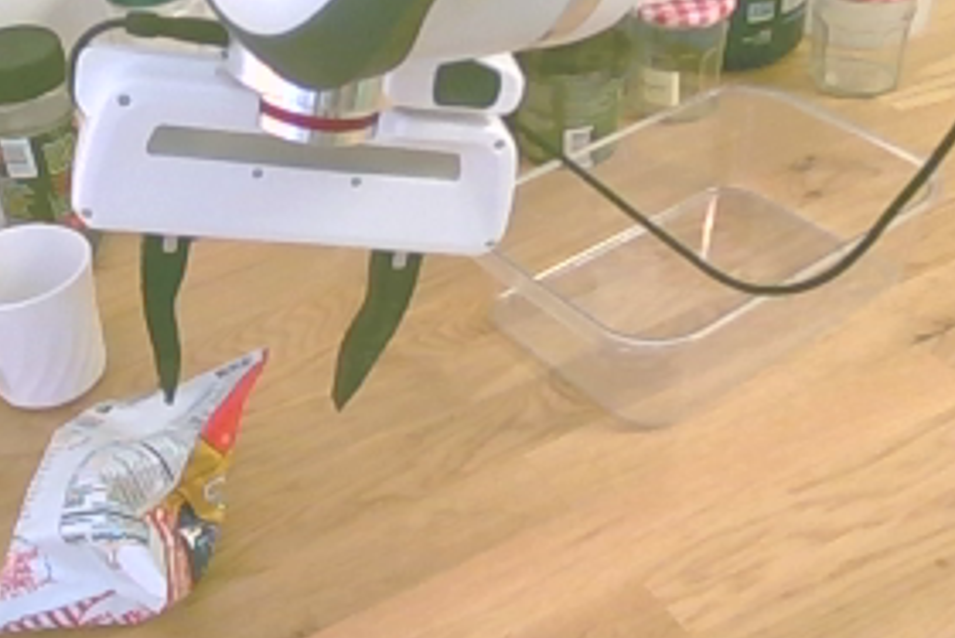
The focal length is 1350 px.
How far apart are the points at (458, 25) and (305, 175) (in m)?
0.180
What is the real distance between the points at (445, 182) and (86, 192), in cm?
15.9
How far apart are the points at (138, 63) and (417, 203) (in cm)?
14.0
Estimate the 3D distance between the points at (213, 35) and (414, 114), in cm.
9.2
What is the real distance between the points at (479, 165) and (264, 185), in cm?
9.8
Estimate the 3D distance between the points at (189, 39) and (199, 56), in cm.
1.0
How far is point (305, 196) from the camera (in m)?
0.608
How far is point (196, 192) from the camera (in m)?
0.596
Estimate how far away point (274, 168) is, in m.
0.598
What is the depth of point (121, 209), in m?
0.593
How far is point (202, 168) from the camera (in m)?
0.591
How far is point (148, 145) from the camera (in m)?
0.582
